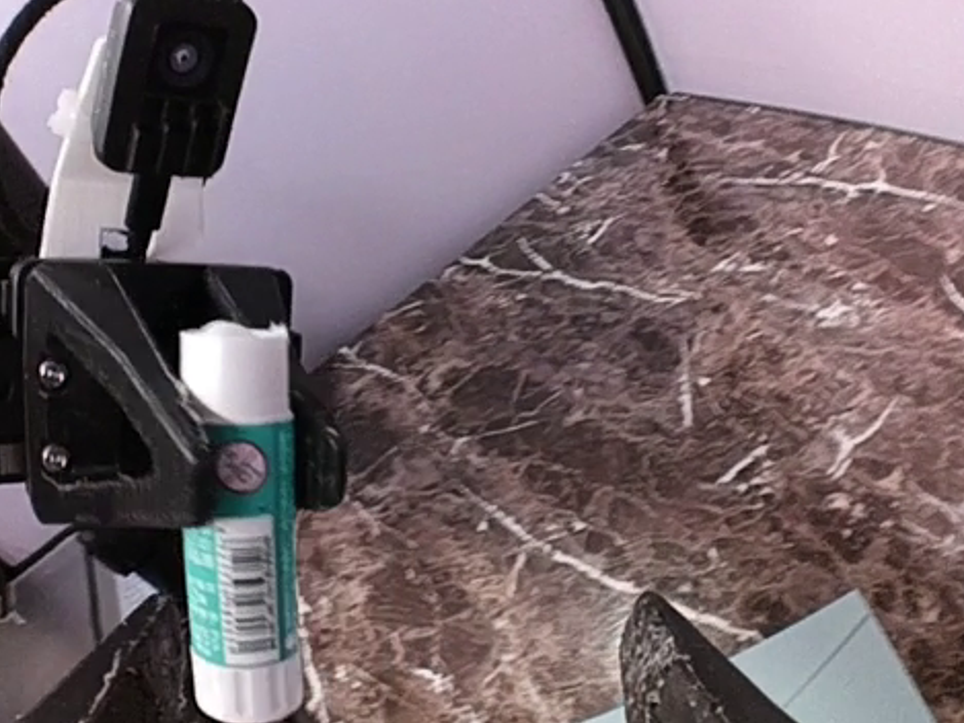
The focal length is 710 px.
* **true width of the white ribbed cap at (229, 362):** 2.1 cm
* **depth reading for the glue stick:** 12.2 cm
